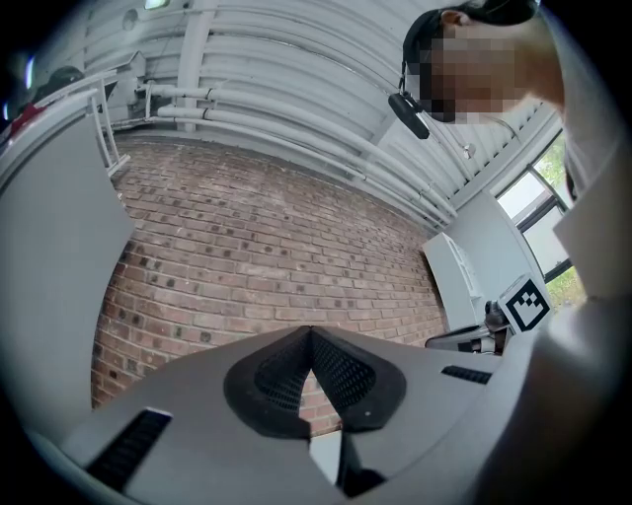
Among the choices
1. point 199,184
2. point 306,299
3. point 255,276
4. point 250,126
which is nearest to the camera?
point 255,276

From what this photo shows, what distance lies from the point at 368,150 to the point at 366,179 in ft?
1.005

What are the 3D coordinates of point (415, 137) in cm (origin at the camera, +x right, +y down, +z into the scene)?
(120.5, -138.3, 131.2)

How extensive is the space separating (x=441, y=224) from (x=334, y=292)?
2.555 m

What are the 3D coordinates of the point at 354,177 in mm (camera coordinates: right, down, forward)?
(422, -812, 1467)

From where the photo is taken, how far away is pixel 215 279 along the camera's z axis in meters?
0.538

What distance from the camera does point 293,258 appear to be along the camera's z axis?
0.747 m

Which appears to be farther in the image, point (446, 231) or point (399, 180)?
point (446, 231)

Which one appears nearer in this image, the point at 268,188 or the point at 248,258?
the point at 248,258

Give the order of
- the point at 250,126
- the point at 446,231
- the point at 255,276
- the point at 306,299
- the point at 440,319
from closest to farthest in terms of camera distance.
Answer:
the point at 255,276 → the point at 306,299 → the point at 250,126 → the point at 440,319 → the point at 446,231

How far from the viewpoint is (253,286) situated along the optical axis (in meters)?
0.593

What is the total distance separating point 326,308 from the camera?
2.240 feet

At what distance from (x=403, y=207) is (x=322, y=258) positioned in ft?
5.535

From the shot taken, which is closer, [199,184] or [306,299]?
[306,299]

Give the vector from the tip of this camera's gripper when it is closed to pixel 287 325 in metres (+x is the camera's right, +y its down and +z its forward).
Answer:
(-0.118, 0.250, 0.460)

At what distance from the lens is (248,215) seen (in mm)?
762

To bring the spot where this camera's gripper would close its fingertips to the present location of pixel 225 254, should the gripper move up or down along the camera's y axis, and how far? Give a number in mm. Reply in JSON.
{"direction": "up", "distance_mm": 42}

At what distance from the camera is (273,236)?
763 millimetres

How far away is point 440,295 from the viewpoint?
1113 millimetres

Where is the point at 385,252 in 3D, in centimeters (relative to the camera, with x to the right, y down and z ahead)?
(57.3, -0.4, 113.3)

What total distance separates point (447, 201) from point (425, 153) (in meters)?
1.186

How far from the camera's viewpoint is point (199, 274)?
51.6cm

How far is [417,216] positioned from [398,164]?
3.572 ft

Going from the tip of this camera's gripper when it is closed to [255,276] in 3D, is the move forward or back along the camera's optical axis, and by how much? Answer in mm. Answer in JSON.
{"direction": "forward", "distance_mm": 508}

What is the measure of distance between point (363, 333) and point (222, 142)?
5.853 ft

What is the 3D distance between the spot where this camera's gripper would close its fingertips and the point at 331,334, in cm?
1.7

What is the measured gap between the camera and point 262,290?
601mm
